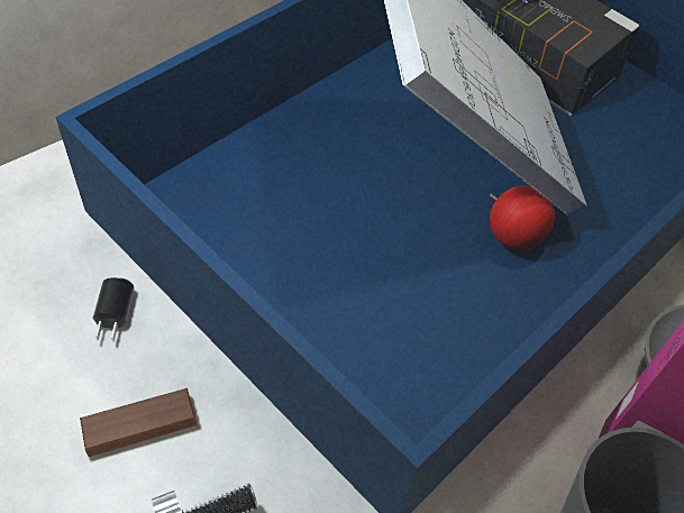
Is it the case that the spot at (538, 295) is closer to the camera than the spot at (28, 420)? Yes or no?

No.

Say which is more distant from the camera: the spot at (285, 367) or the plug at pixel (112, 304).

The plug at pixel (112, 304).

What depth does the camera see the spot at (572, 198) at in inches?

Around 27.7 inches.

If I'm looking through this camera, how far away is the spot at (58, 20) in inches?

Around 34.6 inches.

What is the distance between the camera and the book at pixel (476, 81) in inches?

Around 24.8 inches.

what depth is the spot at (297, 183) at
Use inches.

Around 30.0 inches.

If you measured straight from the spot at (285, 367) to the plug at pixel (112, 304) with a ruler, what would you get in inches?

Around 7.1 inches.

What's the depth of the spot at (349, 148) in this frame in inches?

Around 31.3 inches.

